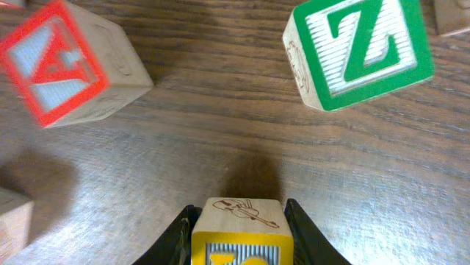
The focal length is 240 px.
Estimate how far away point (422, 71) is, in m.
0.063
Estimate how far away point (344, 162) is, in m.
0.102
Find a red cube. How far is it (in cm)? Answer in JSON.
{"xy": [66, 62], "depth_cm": 7.6}
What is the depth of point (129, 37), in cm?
10.4
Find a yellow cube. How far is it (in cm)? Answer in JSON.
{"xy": [236, 216], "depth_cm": 8.2}
